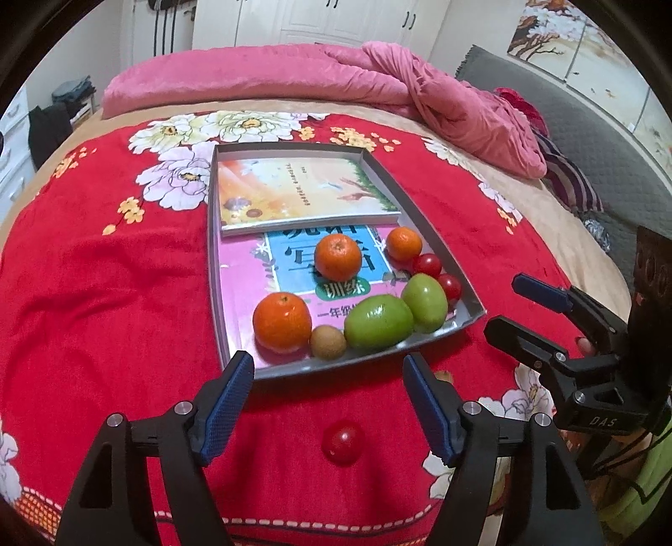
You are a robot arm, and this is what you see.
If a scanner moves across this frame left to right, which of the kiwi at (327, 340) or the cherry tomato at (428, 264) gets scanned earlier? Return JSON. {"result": "the kiwi"}
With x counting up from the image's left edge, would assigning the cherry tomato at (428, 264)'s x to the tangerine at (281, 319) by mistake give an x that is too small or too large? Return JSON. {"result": "too large"}
